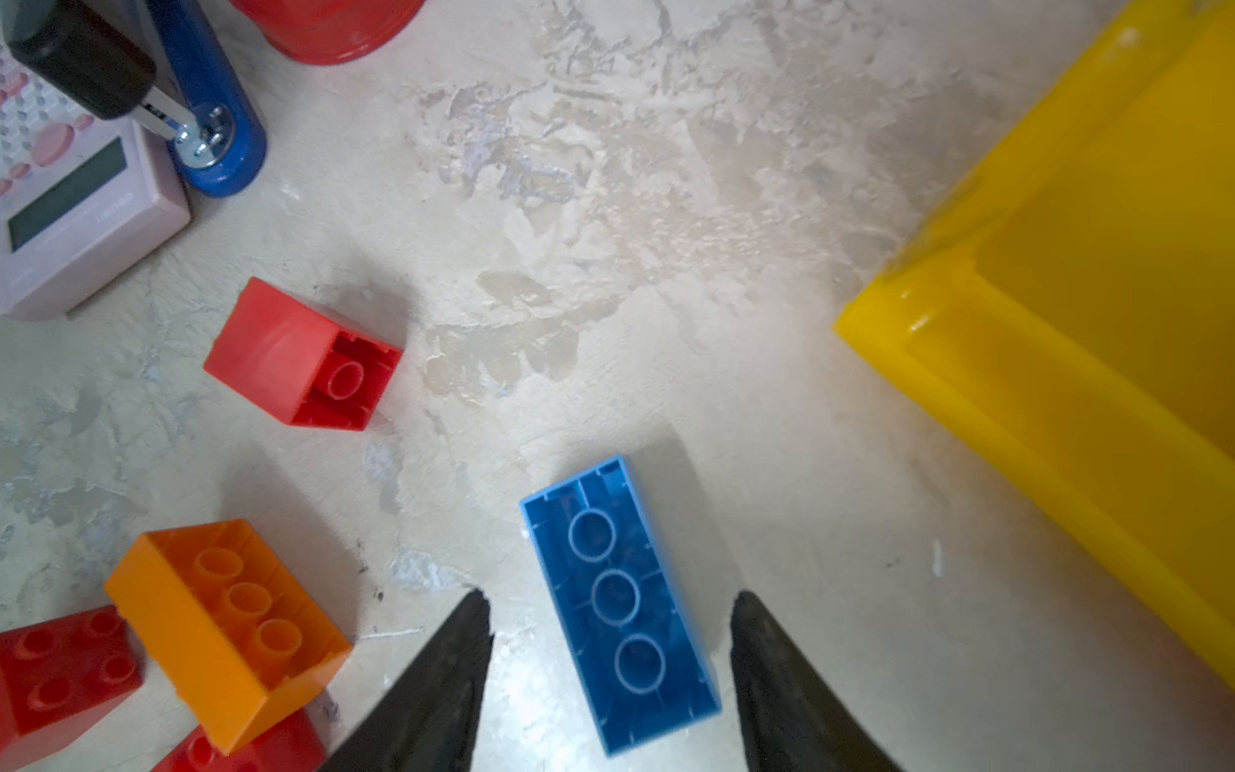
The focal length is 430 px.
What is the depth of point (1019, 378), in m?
0.095
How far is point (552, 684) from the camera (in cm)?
13.8
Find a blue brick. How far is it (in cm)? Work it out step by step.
Location: (618, 600)
Opposite edges: (560, 625), (674, 586)
Size in the image = √((674 − 560)² + (625 − 586)²) = 120 px
Actual size ≈ 3.4 cm
Distance from the camera = focal length × actual size / size in the image = 430 × 3.4 / 120 = 12.2 cm
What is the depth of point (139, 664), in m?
0.161
